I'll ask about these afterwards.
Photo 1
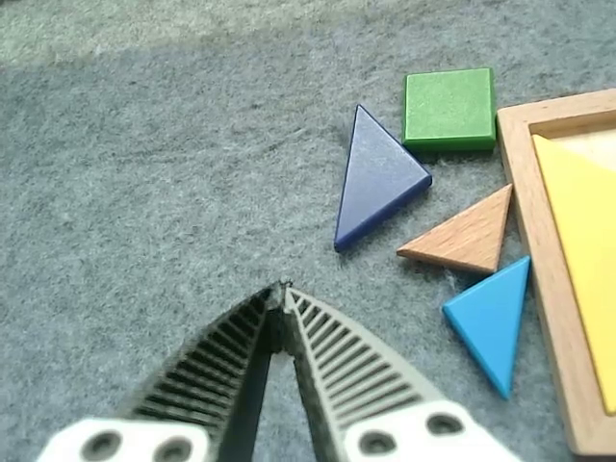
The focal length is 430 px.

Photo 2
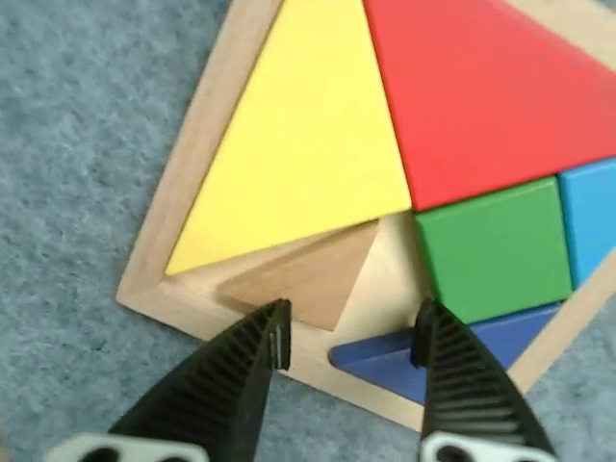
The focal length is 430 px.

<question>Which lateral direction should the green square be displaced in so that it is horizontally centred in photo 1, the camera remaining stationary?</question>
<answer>left</answer>
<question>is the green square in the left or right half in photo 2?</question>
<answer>right</answer>
